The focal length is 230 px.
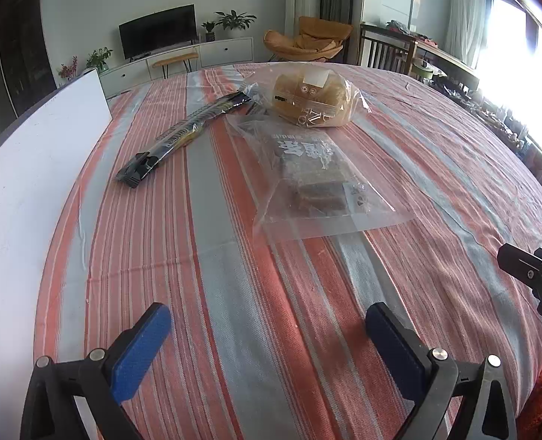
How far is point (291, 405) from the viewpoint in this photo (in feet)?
0.259

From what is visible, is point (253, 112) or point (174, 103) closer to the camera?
point (253, 112)

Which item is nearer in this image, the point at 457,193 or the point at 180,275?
the point at 180,275

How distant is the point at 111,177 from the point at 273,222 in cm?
16.8

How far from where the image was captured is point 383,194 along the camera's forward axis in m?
0.168

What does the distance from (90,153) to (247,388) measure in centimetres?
31.0

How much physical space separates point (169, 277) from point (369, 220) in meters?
0.133

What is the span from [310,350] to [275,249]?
0.201ft

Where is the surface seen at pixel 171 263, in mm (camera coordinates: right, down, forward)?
(-59, 25, 127)

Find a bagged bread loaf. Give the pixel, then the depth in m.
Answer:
(310, 99), 0.184 m

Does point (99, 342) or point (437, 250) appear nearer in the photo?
point (99, 342)

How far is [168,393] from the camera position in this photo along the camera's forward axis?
79 millimetres

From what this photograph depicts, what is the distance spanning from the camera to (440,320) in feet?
0.333

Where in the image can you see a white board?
(20, 190)

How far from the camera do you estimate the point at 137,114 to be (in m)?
0.284

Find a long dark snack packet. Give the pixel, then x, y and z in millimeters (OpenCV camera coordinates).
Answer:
(185, 131), at (-84, -90, 206)

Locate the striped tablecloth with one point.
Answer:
(226, 281)

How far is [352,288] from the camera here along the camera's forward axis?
11.8 cm

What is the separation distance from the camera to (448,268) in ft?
0.408

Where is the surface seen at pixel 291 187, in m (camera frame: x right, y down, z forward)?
(0.013, -0.021, 0.143)

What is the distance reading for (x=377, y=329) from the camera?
9.0 centimetres
